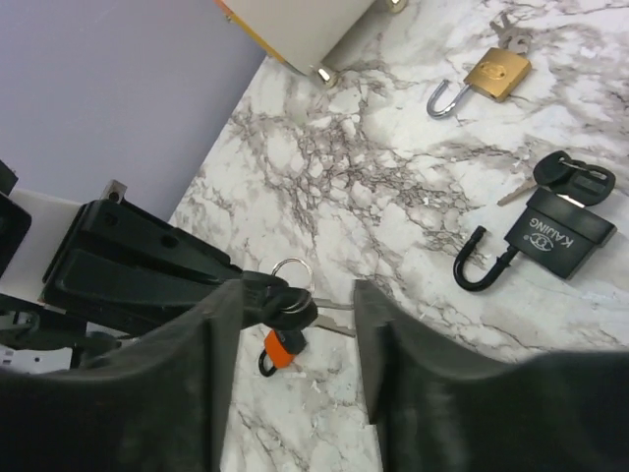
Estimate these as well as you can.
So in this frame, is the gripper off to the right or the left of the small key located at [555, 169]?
Left
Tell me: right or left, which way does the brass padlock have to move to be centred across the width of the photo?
Left
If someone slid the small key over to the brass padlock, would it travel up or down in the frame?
Up
